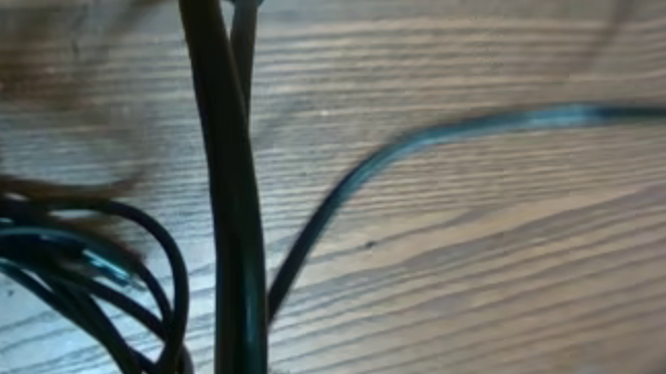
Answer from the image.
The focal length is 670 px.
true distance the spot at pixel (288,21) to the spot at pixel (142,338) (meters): 0.131
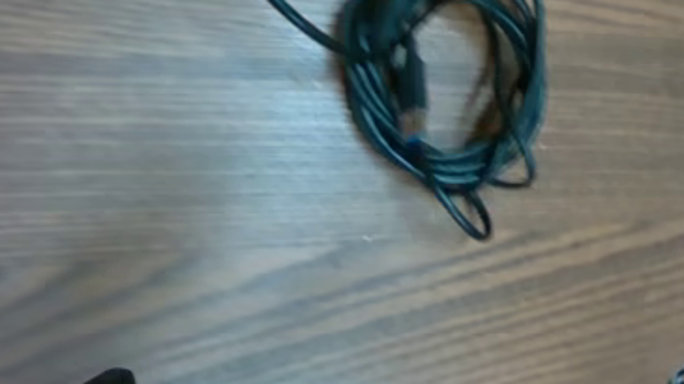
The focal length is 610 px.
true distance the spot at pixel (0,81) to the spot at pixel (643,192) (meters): 0.335
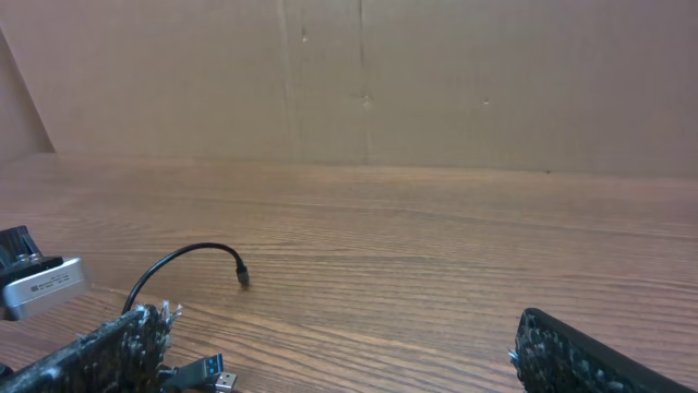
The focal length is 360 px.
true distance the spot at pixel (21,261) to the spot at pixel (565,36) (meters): 0.627
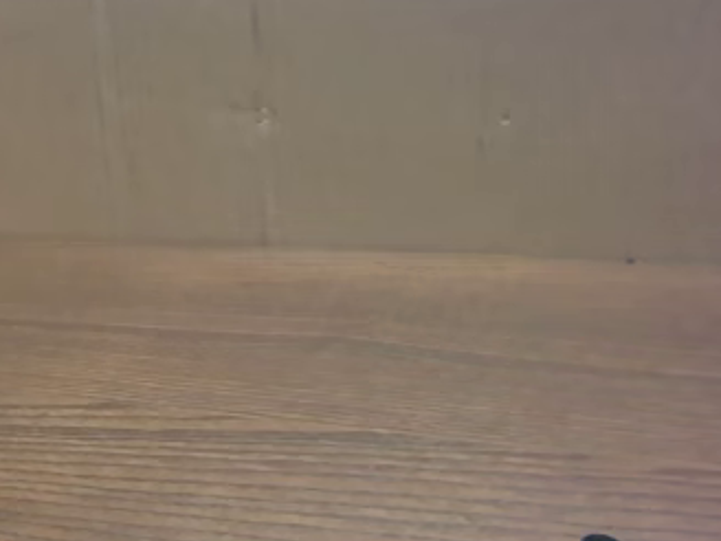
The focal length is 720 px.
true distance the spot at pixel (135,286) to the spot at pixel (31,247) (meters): 0.159
